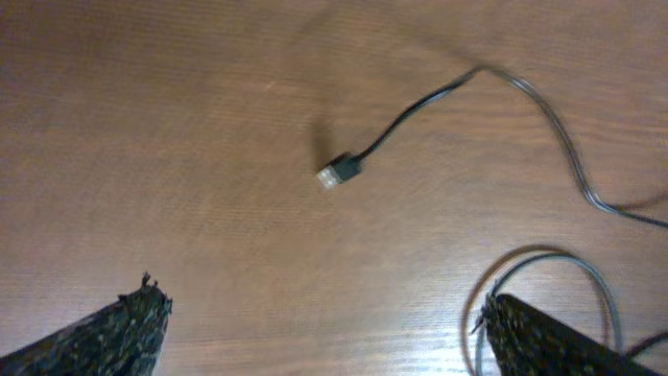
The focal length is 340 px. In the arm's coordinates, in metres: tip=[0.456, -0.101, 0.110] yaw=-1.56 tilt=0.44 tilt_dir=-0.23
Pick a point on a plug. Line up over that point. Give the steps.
Plug: at (344, 167)
Going straight down, the gripper lands at: (311, 237)
Gap right in the image ≈ 0.018 m
Gap up in the image ≈ 0.044 m
Image right, in the arm's axes = (cos(yaw), sin(yaw)) = (cos(-1.56), sin(-1.56)) = (0.011, -1.000)
Image up, in the arm's axes = (-sin(yaw), cos(yaw)) = (1.000, 0.011)
Move = gap right × image right + gap up × image up = 0.018 × (0.011, -1.000) + 0.044 × (1.000, 0.011) = (0.044, -0.018) m
Goal = tip + move = (0.456, -0.101) + (0.044, -0.018) = (0.500, -0.119) m
Length of the move = √(0.044² + (-0.018)²) = 0.048 m
Lined up to begin with (within 0.02 m)? 0.048 ≥ 0.02, so no
